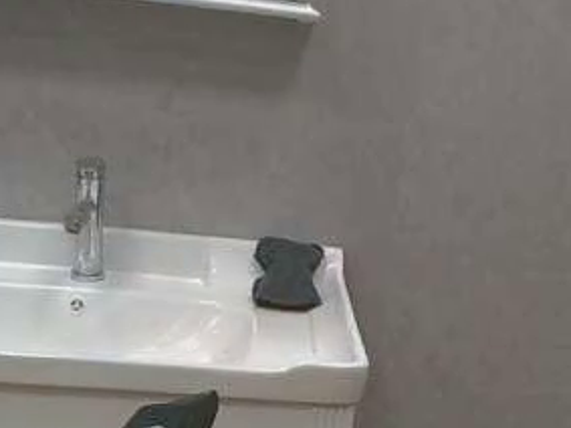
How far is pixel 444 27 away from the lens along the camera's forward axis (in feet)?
4.166

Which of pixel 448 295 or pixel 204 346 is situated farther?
pixel 448 295

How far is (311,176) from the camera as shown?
1.323m

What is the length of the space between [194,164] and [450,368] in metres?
0.576

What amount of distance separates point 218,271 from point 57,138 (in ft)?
1.102

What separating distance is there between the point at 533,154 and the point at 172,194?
61.1 centimetres

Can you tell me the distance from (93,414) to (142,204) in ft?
1.619

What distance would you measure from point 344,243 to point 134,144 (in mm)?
383

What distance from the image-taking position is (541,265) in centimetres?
134.8

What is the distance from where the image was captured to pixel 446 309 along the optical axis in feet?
4.487

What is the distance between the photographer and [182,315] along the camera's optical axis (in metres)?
1.223

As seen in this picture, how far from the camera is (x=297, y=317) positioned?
3.880ft

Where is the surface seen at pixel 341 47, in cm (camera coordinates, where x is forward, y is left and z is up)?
(128.0, -9.3, 27.1)

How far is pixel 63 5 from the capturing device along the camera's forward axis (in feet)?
4.152

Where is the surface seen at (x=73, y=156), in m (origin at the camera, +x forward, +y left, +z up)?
(1.318, 0.340, 0.093)

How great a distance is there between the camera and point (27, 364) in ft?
2.910

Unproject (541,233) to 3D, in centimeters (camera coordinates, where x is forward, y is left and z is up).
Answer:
(133.7, -44.7, -3.3)

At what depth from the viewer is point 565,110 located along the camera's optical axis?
1292 millimetres

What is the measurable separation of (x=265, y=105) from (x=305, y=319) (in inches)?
14.25
